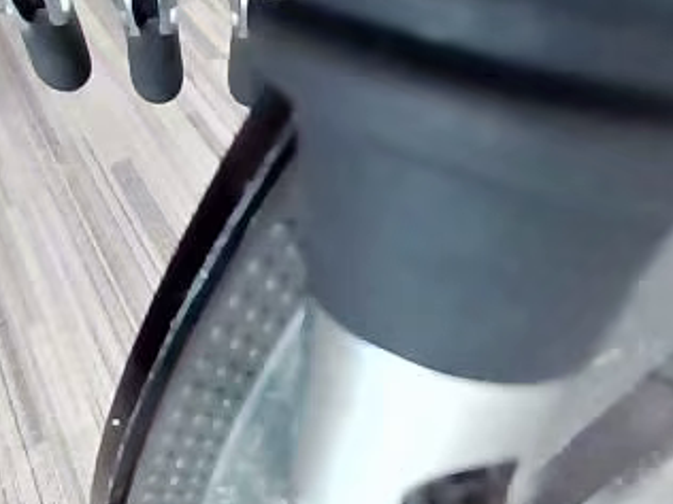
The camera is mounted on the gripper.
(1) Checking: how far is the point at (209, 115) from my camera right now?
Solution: From where the picture was taken, the point at (209, 115) is about 84.5 cm away.
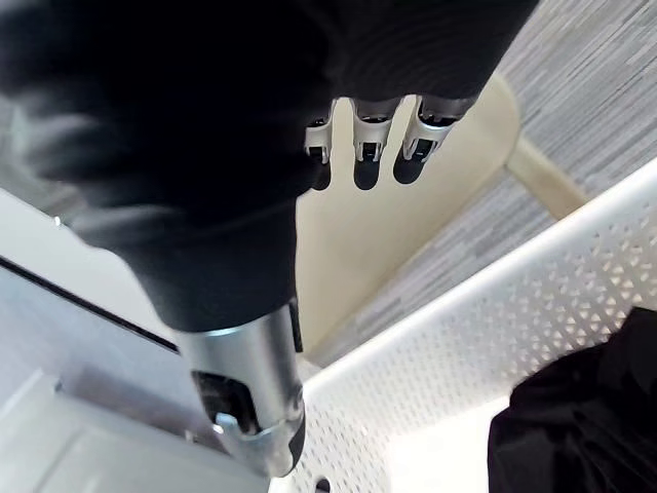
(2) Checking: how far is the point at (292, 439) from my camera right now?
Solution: From where the picture was taken, the point at (292, 439) is about 8.4 cm away.
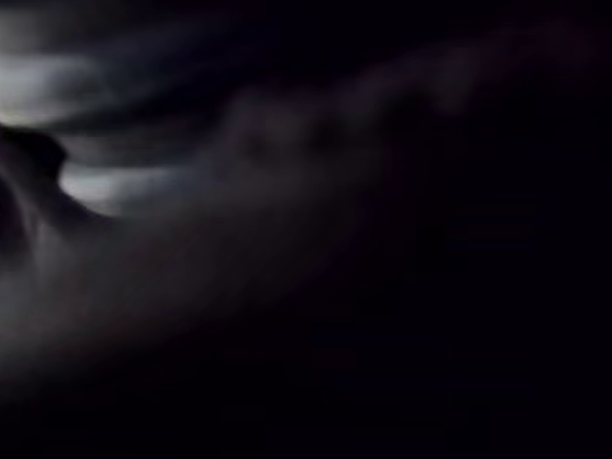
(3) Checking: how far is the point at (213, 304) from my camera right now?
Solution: From where the picture was taken, the point at (213, 304) is about 7.5 cm away.
